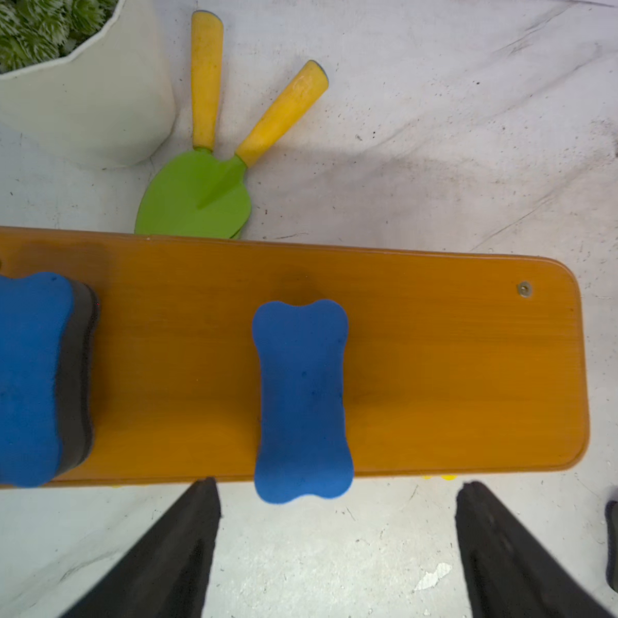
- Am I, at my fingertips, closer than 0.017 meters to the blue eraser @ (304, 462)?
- Nope.
